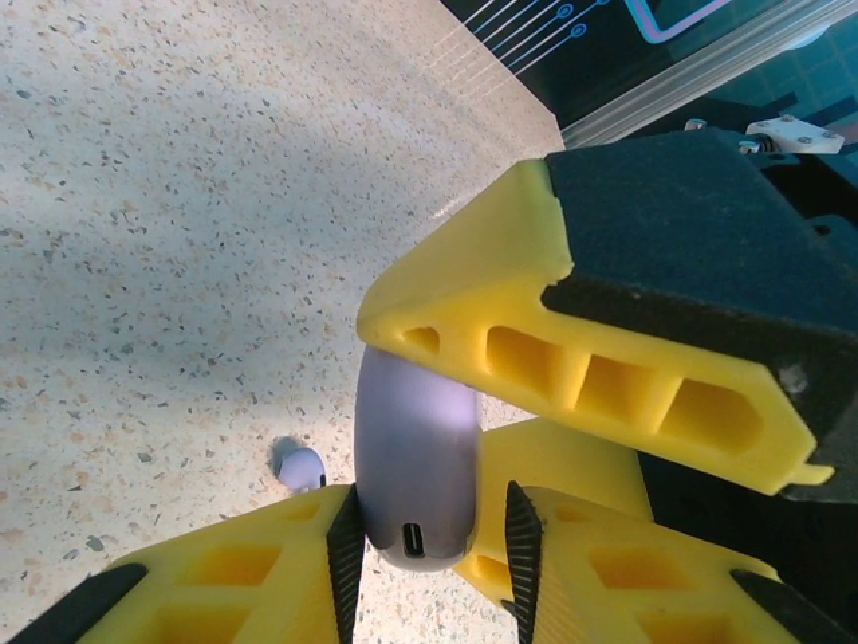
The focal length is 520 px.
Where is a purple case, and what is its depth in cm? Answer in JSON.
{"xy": [417, 430], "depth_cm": 8.1}
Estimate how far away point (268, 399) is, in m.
0.20
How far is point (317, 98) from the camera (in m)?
0.30
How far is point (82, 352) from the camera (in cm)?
15.6
